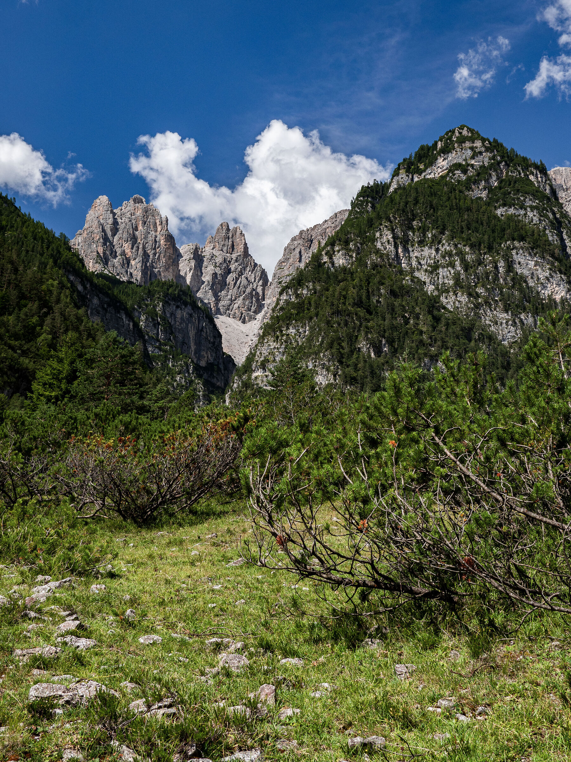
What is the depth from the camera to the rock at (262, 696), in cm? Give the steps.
Opposite edges: (249, 694), (275, 694)
Actual size across the line of sight ≈ 14.7 cm
Size in the image = 275 − 249 = 26 px
Focal length ≈ 880 px
Distance = focal length × actual size ÷ size in the image = 880 × 14.7 ÷ 26 = 497.5 cm
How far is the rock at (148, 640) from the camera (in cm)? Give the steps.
Opposite edges: (138, 640), (162, 638)
Actual size across the line of sight ≈ 16.8 cm
Size in the image = √((162 − 138)² + (640 − 638)²) = 24 px
Distance = focal length × actual size ÷ size in the image = 880 × 16.8 ÷ 24 = 616.0 cm
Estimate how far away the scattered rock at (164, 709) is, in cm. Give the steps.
Opposite edges: (147, 715), (177, 709)
Actual size across the line of sight ≈ 16.5 cm
Size in the image = √((177 − 147)² + (715 − 709)²) = 31 px
Distance = focal length × actual size ÷ size in the image = 880 × 16.5 ÷ 31 = 468.4 cm
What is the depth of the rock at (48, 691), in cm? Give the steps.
Opposite edges: (28, 692), (68, 689)
Actual size across the line of sight ≈ 22.1 cm
Size in the image = √((68 − 28)² + (692 − 689)²) = 40 px
Distance = focal length × actual size ÷ size in the image = 880 × 22.1 ÷ 40 = 486.2 cm
